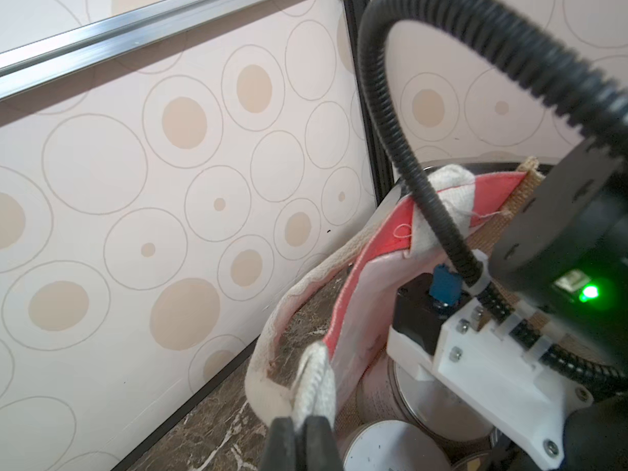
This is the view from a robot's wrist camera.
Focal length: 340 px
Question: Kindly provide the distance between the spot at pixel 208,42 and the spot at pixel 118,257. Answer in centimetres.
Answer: roughly 27.3 centimetres

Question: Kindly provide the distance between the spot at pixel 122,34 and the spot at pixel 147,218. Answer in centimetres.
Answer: roughly 19.2 centimetres

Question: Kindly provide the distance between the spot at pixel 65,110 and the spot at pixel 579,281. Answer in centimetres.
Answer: roughly 43.2 centimetres

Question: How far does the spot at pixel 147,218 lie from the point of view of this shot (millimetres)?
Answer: roughly 428 millimetres

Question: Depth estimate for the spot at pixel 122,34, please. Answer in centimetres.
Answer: roughly 34.0 centimetres

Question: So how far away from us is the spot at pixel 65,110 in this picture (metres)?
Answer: roughly 0.345 metres

